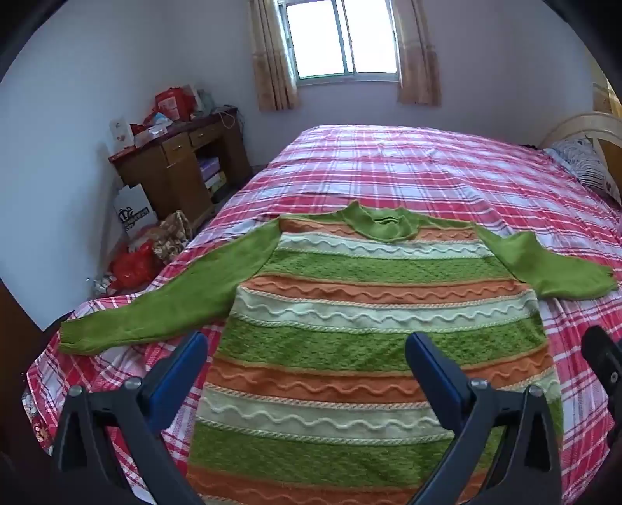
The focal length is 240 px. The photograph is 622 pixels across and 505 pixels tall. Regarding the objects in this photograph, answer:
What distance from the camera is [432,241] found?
315mm

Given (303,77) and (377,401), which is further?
(303,77)

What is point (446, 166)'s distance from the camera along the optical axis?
544mm

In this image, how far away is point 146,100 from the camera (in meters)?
1.351

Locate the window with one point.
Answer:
(342,39)

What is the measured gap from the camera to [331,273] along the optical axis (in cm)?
29.1

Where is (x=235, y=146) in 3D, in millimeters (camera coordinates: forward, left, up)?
(1957, 631, 1088)

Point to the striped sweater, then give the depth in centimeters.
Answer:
[373,311], 24.3 centimeters

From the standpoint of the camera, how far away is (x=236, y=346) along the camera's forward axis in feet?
0.743

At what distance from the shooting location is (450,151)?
2.143 ft

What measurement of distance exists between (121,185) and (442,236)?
6.562 feet

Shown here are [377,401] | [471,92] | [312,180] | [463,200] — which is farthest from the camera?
[471,92]

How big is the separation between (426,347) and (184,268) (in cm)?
37.1

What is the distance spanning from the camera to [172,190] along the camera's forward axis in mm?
1345

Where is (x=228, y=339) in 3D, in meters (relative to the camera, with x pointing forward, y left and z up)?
(0.229, 0.077, -0.078)

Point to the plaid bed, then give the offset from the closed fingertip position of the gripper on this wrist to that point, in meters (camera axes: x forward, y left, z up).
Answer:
(408,163), offset (0.444, -0.292, 0.313)

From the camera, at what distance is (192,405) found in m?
0.187

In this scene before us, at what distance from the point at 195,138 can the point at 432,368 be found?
187.3cm

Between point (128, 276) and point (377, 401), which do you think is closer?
point (377, 401)

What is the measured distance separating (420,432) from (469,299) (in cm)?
16.2
